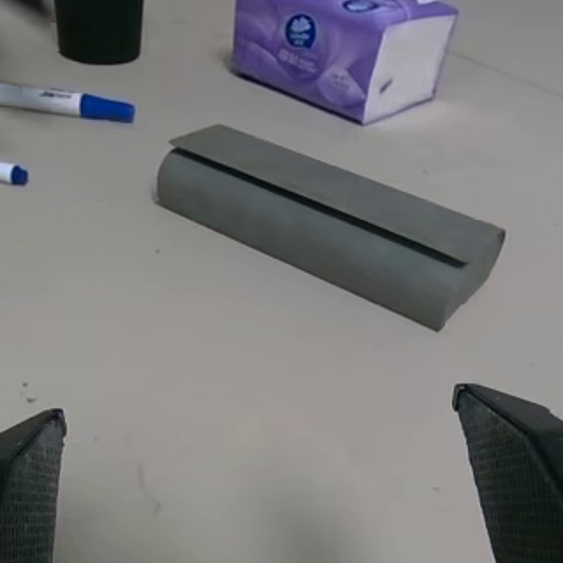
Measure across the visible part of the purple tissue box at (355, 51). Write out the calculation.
True size ≈ 14.9 cm
Opposite edges: (235, 23), (441, 71)
Size in the image = √((441 - 235)² + (71 - 23)²) = 212 px
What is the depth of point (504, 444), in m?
0.109
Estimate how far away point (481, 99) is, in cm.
51.8
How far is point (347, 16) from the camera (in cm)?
42.9
